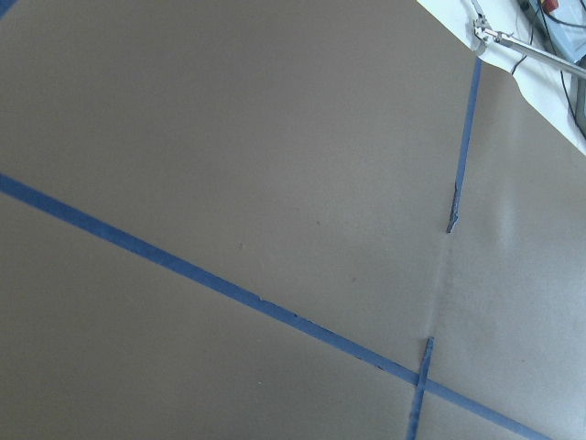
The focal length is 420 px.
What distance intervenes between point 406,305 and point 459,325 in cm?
6.9

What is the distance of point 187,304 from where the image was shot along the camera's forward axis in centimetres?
27.3

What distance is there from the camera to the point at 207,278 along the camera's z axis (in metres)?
0.284

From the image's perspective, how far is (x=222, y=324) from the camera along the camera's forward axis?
28.2cm

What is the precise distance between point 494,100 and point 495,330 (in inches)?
10.80

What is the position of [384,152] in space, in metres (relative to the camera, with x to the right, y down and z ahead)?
(0.091, -0.081, 0.392)

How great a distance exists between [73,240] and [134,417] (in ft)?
0.364

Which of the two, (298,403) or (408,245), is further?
(408,245)

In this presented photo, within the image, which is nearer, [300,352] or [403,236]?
[300,352]

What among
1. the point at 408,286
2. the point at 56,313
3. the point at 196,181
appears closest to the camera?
the point at 56,313

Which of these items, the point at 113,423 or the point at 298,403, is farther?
the point at 298,403

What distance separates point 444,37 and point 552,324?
0.354 metres

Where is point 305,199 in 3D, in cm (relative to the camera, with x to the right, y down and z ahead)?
(1.4, -3.2, 33.7)

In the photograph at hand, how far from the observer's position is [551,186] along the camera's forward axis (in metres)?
0.523

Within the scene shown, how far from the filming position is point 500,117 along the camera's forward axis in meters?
0.495

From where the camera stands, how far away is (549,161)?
1.745ft

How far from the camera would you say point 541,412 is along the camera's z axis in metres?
0.426

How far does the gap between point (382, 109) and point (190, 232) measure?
0.230 m

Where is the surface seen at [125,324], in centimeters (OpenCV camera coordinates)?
(-9.8, 5.1, 25.2)

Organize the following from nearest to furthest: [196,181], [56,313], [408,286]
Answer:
1. [56,313]
2. [196,181]
3. [408,286]

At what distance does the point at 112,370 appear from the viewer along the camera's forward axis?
24.3cm

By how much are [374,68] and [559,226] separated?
12.47 inches

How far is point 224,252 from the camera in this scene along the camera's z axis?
29.4 centimetres
